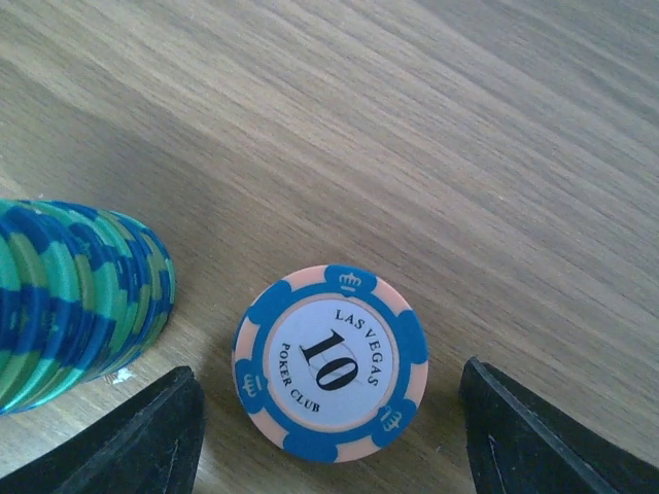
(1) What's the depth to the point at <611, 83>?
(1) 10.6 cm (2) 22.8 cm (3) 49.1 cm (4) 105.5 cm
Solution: 1
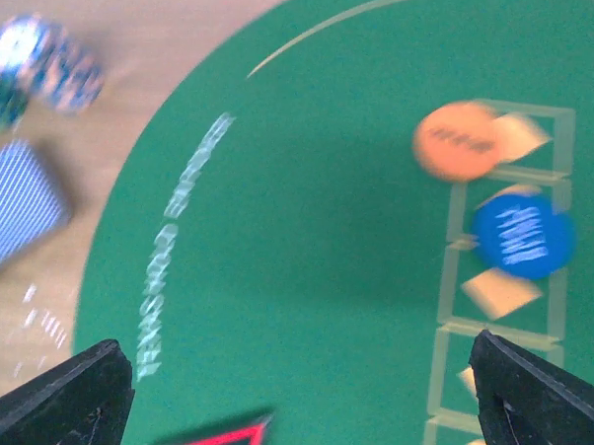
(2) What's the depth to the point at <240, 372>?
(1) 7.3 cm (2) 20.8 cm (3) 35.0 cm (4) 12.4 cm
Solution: 2
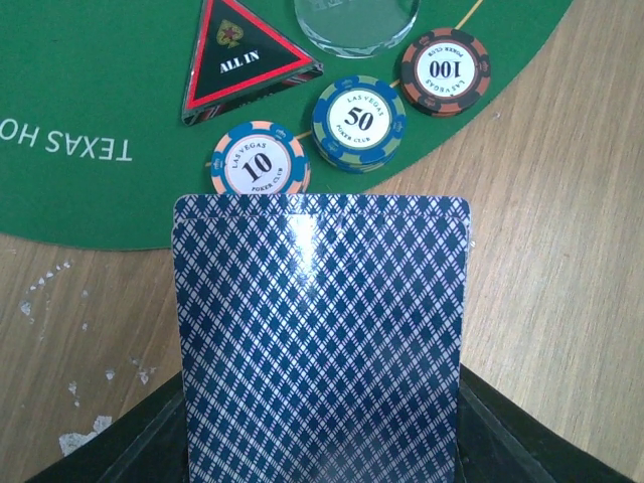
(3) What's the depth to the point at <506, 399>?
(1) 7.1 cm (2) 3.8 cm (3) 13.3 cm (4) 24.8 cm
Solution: 1
